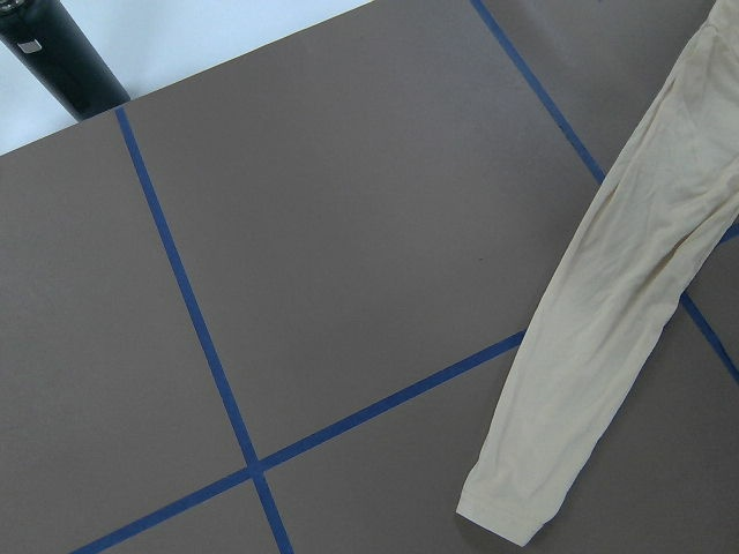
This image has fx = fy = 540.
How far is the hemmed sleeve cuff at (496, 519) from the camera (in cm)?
40.5
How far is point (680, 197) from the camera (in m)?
0.507
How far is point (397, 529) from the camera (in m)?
0.434
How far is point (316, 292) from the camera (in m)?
0.497
